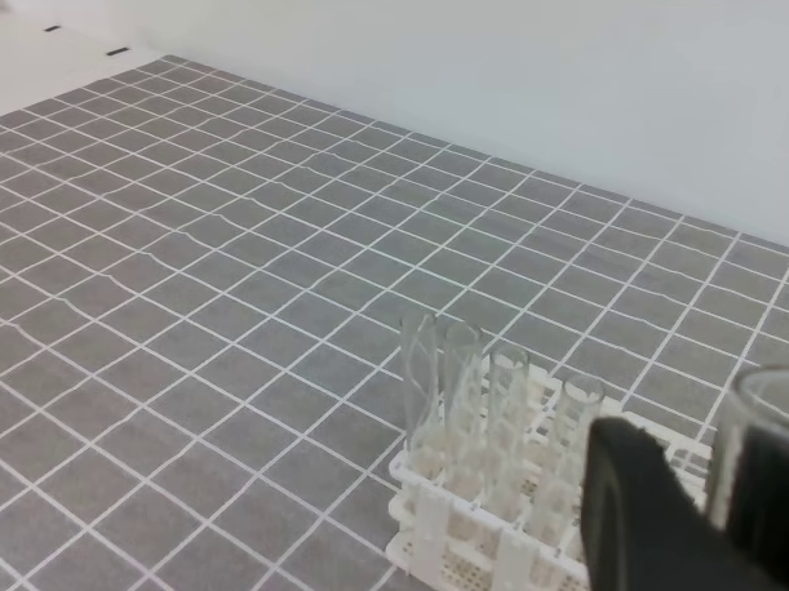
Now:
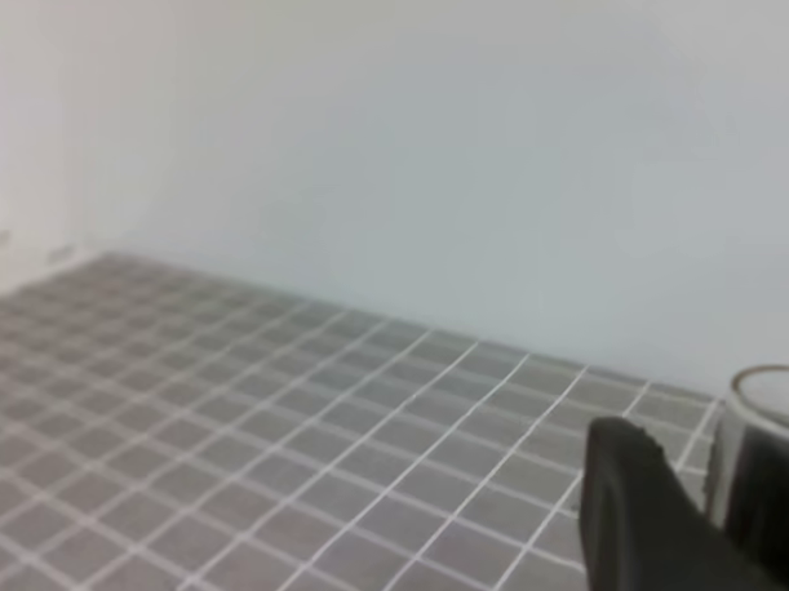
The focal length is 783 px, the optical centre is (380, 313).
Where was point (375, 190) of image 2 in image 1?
[456, 18]
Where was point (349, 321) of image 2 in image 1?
[415, 144]
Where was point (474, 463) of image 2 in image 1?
[541, 273]
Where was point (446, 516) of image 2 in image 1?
[522, 312]
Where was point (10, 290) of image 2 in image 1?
[83, 86]
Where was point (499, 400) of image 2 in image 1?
[557, 224]
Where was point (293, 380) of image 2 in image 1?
[374, 193]
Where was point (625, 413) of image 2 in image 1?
[665, 241]
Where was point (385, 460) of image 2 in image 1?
[465, 265]
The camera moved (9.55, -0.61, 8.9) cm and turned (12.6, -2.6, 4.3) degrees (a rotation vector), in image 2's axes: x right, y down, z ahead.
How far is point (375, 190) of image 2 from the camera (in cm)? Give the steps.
Match in image 1: (456, 18)
Lens distortion: small
With the camera's turn undone = (456, 18) rotated by (-12.6, 2.6, -4.3) degrees = (472, 196)
Parallax in x = 472 - 375 = 97 px
Pixels from centre = 472 - 380 = 92 px
Depth = (focal length × move right - pixels from centre × move ahead) / parallax = (783 × 9.55 - 92 × 8.9) / 97 = (7477.65 - 818.8) / 97 = 6658.85 / 97 = 68.6 cm
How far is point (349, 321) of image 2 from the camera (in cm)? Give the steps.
Match in image 1: (415, 144)
Lens distortion: small
With the camera's turn undone = (415, 144) rotated by (-12.6, 2.6, -4.3) degrees = (443, 315)
Parallax in x = 443 - 349 = 94 px
Pixels from centre = 443 - 380 = 63 px
Depth = (focal length × move right - pixels from centre × move ahead) / parallax = (783 × 9.55 - 63 × 8.9) / 94 = (7477.65 - 560.7) / 94 = 6916.95 / 94 = 73.6 cm
